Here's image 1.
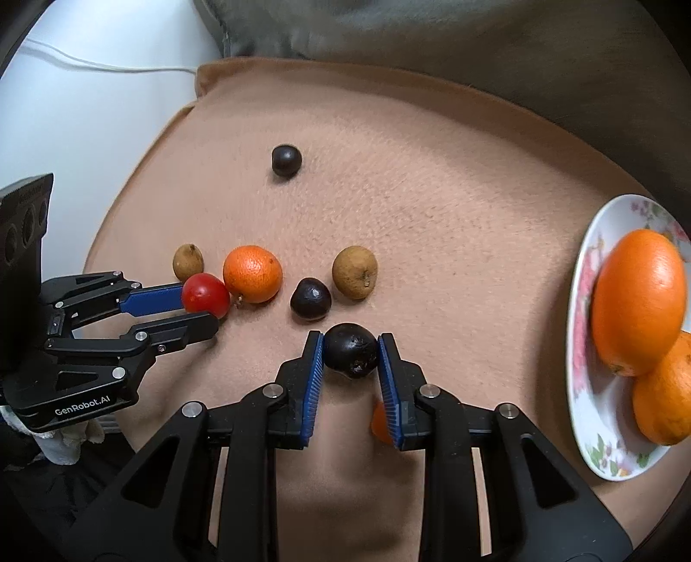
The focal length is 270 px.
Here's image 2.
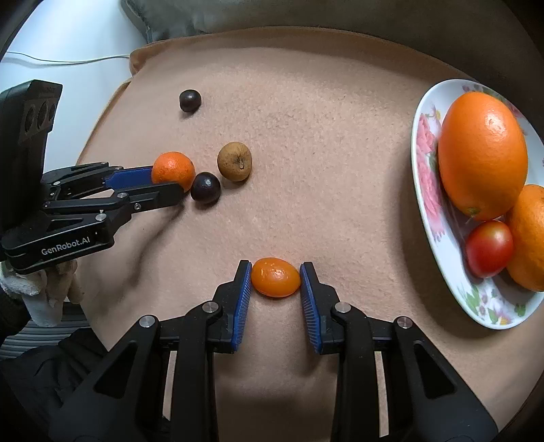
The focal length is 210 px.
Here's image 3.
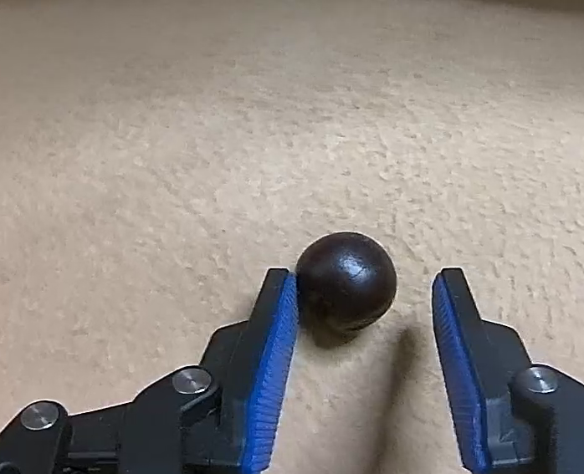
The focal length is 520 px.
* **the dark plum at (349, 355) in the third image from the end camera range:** 11 cm
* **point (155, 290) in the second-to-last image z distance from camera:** 16 cm
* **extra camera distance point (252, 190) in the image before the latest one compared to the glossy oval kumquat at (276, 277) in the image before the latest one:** 4 cm
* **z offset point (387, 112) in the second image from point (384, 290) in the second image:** 2 cm
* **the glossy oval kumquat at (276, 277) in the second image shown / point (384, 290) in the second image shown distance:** 7 cm
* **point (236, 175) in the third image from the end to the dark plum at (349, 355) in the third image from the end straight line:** 19 cm
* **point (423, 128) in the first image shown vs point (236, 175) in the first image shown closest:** Point (423, 128) in the first image shown
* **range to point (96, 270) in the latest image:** 11 cm
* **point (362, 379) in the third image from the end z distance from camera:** 14 cm
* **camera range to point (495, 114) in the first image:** 16 cm
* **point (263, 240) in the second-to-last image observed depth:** 14 cm
